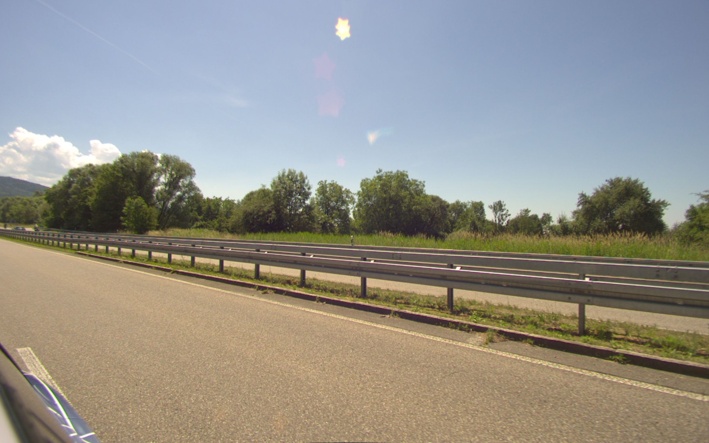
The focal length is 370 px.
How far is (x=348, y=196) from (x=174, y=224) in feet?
126

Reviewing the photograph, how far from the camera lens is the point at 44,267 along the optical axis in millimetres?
13719

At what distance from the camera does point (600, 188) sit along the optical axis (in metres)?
59.2

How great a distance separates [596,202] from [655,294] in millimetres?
61898

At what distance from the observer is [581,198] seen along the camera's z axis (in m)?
58.5

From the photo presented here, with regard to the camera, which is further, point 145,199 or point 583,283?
point 145,199

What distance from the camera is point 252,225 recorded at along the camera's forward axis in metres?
42.1

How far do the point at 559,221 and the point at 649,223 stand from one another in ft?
77.6

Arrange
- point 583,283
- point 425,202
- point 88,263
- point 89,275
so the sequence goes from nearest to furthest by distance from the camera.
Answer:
1. point 583,283
2. point 89,275
3. point 88,263
4. point 425,202

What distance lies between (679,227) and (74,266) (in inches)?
3426

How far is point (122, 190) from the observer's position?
7268 centimetres

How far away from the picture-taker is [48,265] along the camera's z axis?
14753mm

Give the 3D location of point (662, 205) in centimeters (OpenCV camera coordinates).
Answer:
(4628, -207, 5437)

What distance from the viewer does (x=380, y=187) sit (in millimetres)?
56875

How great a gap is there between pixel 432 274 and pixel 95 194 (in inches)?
3473

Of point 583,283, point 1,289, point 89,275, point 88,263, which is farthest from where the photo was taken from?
point 88,263

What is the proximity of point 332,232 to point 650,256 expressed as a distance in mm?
58758

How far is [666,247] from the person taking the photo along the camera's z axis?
17695mm

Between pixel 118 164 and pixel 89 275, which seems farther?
pixel 118 164

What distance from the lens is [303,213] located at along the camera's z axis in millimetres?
41753

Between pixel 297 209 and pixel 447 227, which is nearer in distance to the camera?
pixel 297 209

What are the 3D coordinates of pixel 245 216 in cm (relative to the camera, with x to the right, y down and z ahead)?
(-1167, -40, 4164)

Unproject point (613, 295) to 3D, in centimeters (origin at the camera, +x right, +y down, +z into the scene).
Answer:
(334, 93, 464)
